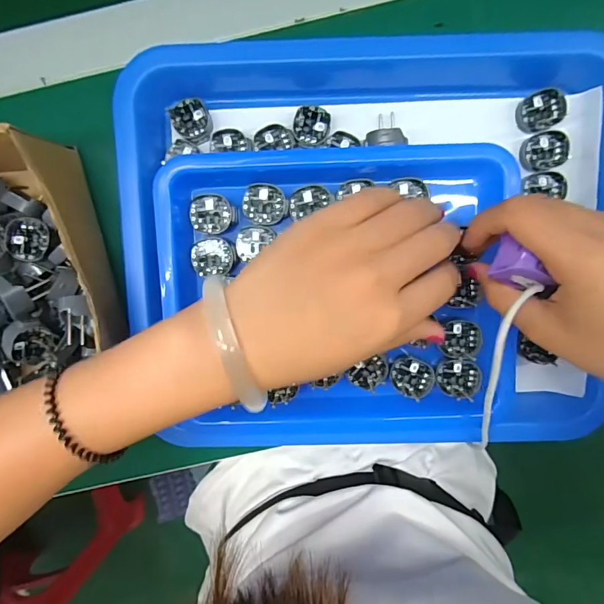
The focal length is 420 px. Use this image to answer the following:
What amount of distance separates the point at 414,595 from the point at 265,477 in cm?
17.0

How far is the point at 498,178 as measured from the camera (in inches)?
9.85

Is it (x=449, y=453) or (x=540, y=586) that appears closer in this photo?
(x=449, y=453)

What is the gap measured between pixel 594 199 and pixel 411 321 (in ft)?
0.620

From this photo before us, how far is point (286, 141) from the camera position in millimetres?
289

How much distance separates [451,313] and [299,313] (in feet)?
0.427

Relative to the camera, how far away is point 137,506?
39.53 inches

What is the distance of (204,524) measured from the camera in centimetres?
36.6

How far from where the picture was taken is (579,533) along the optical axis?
1037 mm

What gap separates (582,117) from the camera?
0.929 feet

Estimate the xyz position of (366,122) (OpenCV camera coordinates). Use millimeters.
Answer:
(44, -123, 287)

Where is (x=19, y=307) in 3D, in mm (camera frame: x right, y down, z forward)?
(-177, 4, 263)

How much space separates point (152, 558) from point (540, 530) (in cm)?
98.7

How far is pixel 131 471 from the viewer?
1.113 feet

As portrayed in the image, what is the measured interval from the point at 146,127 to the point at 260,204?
9.4cm

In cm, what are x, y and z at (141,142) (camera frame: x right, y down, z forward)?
(-10.5, -10.5, 27.5)

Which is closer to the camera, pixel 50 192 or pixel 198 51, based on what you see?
pixel 50 192

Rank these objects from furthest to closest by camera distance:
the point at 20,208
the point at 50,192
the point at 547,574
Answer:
the point at 547,574
the point at 20,208
the point at 50,192

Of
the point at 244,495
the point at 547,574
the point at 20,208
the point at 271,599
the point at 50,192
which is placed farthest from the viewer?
the point at 547,574

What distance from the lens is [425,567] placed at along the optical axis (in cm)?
23.9

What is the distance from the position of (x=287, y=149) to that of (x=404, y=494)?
25.5cm

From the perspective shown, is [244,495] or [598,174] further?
[244,495]

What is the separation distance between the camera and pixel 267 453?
0.367 metres
